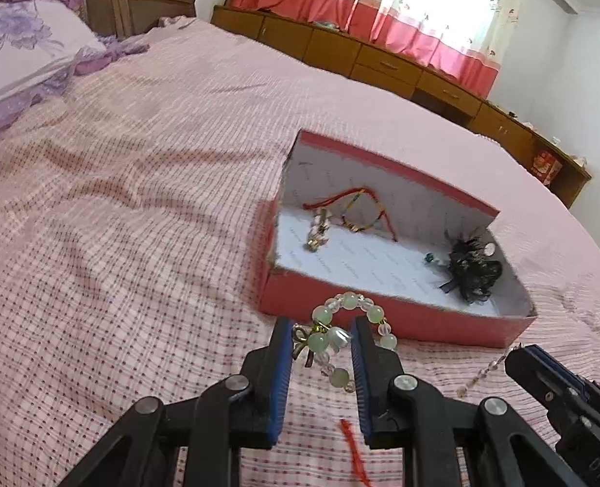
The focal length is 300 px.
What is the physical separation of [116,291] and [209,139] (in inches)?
10.42

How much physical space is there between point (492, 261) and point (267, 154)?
317mm

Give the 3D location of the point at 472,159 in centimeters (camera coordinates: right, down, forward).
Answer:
(53.2, -26.8, 79.1)

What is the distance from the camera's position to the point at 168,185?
273 millimetres

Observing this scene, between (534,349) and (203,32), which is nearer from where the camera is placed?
(534,349)

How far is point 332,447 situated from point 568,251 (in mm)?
758

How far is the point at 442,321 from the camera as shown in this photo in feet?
0.667

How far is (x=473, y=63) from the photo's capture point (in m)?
1.939

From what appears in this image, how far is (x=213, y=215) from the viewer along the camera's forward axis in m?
0.259

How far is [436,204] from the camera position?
321mm

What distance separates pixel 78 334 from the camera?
0.456 feet

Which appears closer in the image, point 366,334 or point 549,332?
point 366,334

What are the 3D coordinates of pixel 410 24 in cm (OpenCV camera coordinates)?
(88.2, -184.8, 187.3)

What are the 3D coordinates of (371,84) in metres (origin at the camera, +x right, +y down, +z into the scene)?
(0.518, -1.195, 1.966)

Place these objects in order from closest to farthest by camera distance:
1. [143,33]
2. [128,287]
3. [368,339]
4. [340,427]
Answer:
[368,339] < [340,427] < [128,287] < [143,33]

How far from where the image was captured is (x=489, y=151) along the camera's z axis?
1057mm

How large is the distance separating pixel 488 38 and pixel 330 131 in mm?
2562

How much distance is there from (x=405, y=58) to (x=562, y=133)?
60.23 inches

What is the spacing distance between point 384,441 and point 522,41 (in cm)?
325.4

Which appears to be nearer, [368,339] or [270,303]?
[368,339]

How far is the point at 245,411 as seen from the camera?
0.070 metres

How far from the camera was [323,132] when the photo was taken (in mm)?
527

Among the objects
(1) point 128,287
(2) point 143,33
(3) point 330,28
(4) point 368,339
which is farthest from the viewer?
(3) point 330,28
